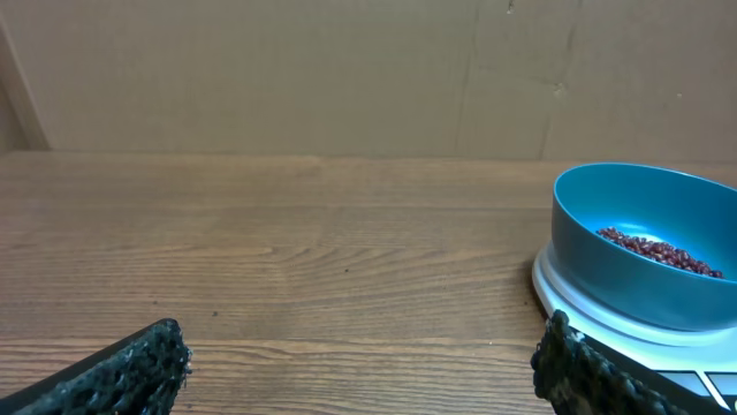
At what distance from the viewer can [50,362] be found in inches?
10.85

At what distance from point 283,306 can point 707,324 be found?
0.312 meters

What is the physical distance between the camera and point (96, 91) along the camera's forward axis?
569 mm

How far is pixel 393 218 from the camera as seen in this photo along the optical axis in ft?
1.510

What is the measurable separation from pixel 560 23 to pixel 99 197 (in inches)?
26.67

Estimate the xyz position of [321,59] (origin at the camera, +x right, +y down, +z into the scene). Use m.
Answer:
(-0.070, -0.220, 0.549)

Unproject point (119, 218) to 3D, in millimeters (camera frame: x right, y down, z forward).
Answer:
(-302, 11, 447)

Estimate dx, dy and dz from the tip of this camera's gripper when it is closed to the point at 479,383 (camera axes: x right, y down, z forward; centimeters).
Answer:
(8.0, 9.2, 17.4)

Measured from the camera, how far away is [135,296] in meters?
0.334

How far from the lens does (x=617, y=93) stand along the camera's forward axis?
581mm

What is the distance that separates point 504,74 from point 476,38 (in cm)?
7.1

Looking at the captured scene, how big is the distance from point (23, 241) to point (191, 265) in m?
0.201

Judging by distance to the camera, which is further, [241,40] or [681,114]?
[681,114]

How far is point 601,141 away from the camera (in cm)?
61.9

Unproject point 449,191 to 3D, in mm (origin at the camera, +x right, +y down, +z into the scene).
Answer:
(111, -24, 521)

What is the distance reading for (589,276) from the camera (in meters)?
0.276

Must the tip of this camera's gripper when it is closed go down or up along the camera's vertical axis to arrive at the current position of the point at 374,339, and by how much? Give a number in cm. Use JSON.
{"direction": "down", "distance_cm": 7.1}

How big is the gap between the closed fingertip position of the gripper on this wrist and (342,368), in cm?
20.1

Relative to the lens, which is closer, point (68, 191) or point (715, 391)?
point (715, 391)

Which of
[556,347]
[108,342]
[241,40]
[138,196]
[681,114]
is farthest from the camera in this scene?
[681,114]

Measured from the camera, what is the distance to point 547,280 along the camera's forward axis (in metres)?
0.326

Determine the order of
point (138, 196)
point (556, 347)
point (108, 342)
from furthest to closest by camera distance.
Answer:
point (138, 196) → point (108, 342) → point (556, 347)

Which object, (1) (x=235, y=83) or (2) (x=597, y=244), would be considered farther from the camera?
(1) (x=235, y=83)

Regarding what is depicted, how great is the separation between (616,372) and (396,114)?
0.552 meters

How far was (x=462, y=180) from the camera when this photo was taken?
21.84 inches

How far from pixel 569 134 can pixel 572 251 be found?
15.83 inches

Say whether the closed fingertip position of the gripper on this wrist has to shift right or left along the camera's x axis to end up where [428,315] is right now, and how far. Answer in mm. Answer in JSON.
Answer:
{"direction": "right", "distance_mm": 52}
